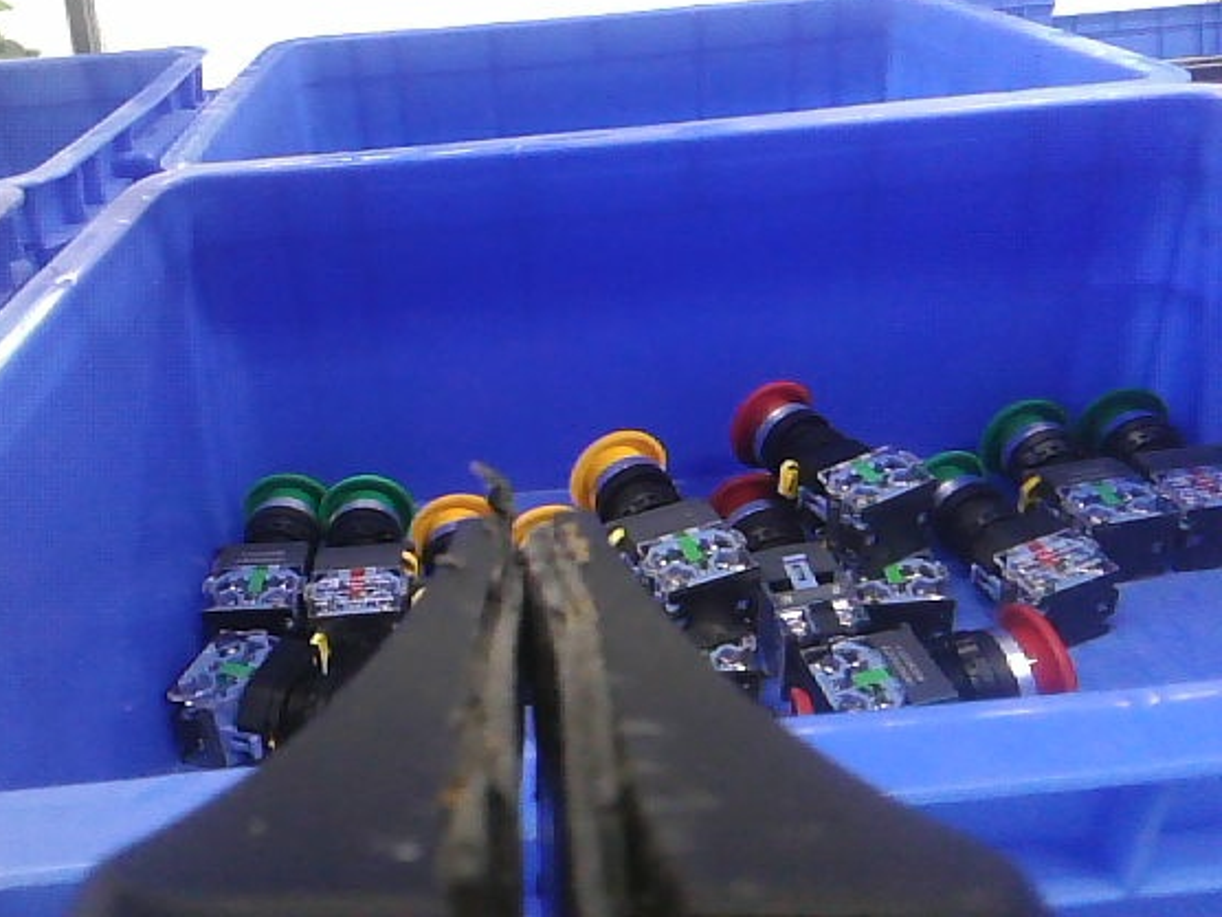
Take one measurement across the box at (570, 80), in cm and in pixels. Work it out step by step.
Actual size ≈ 42.5 cm
Edge pixels: (205, 111), (1068, 39)
Apparent size = sqrt((1068 - 205)^2 + (111 - 39)^2) = 866 px
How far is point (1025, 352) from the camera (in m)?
0.46
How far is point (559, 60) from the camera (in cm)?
71.7
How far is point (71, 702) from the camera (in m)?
0.28
